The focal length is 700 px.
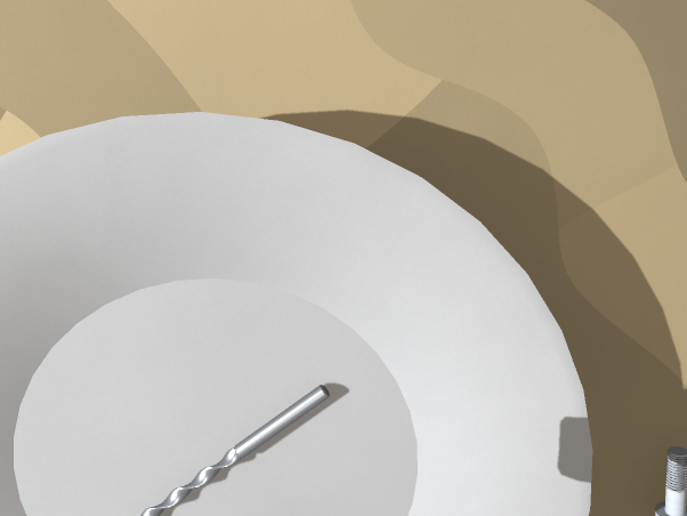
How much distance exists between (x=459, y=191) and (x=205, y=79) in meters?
0.062

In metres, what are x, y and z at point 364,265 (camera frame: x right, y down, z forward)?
(0.005, 0.002, 0.154)

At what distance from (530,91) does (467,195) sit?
0.088 feet

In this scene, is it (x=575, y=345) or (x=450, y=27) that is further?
(x=575, y=345)

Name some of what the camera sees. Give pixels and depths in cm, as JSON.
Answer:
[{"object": "bolt", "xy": [676, 494], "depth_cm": 17.7}, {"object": "plate", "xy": [235, 317], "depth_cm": 16.3}]

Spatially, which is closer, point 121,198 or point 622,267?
point 121,198

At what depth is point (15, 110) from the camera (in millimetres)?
153

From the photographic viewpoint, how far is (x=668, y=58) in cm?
15.6

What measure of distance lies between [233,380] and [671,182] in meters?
0.113

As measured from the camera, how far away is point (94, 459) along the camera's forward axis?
0.171 meters

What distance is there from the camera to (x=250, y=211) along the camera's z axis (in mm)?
149

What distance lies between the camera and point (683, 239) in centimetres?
16.7

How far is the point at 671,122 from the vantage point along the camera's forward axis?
0.160 meters

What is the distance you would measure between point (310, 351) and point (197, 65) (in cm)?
7.0

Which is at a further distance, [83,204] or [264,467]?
[264,467]

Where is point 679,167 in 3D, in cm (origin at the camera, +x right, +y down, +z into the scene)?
(7.8, -2.1, 16.2)

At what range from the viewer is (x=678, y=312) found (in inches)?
6.77

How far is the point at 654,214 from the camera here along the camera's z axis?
0.165 meters
